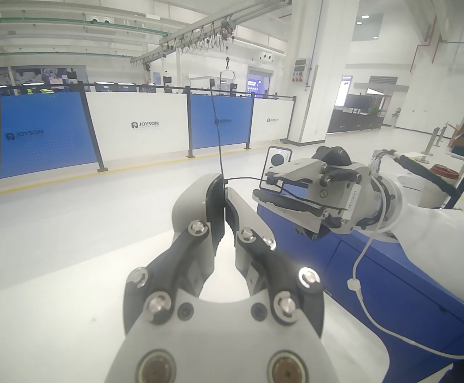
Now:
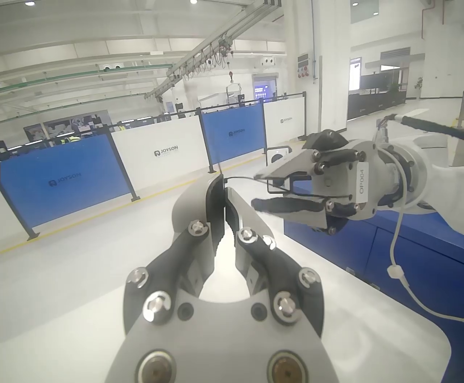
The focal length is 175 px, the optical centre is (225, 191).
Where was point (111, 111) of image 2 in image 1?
[90, 68]
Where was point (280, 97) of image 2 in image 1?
[270, 95]
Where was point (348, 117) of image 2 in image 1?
[328, 131]
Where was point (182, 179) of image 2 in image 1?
[158, 158]
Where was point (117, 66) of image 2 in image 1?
[106, 21]
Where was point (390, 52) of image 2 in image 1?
[379, 77]
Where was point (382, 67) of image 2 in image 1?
[368, 90]
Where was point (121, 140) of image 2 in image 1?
[96, 103]
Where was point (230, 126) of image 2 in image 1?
[217, 114]
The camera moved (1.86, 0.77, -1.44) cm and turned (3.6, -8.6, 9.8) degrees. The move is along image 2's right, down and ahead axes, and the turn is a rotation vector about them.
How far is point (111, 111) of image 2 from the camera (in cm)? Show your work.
In image 1: (90, 68)
Lens distortion: too large to triangulate
Estimated depth ≈ 593.6 cm
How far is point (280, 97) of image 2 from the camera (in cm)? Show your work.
In image 1: (270, 95)
Lens distortion: small
Without the rotation = (270, 95) rotated by (-3.6, 8.6, -9.8) degrees = (280, 97)
Shift in x = 280 - 280 = 0 px, too small to triangulate
Estimated depth ≈ 366.7 cm
